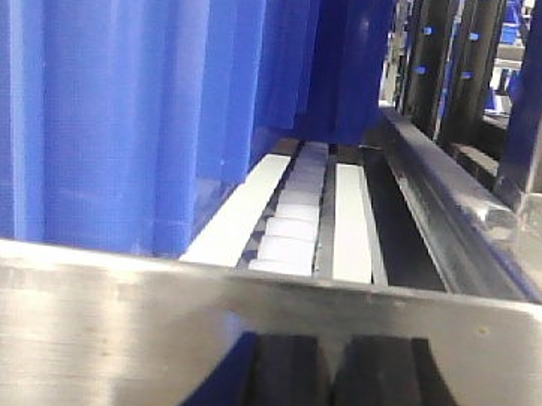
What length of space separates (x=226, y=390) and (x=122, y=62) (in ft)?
0.376

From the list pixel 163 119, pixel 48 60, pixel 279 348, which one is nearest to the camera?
pixel 279 348

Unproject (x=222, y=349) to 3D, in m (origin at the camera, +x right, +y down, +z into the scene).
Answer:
(-0.008, 0.026, 0.129)

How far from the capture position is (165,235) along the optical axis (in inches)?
8.66

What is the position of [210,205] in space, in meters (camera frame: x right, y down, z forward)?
(-0.021, 0.001, 0.262)

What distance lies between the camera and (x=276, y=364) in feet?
0.349

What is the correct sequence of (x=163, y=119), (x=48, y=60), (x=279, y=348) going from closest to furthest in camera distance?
(x=279, y=348)
(x=48, y=60)
(x=163, y=119)

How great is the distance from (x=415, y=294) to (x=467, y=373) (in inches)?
1.16

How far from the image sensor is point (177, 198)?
22.0 centimetres

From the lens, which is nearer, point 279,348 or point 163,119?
point 279,348

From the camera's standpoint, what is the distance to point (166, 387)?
0.134m

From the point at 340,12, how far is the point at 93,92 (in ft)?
1.751

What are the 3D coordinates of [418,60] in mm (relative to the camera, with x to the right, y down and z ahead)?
(171, -165, 853)

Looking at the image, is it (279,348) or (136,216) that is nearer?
(279,348)

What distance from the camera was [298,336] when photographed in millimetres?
119

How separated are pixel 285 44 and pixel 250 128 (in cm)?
23.2

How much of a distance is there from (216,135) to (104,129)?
8.4cm

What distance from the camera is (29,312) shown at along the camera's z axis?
0.519ft

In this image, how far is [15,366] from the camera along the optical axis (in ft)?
0.532

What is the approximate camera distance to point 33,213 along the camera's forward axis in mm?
182

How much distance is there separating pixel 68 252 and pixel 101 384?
0.030 metres

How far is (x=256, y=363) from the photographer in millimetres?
107

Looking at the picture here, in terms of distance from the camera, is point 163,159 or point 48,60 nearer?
point 48,60
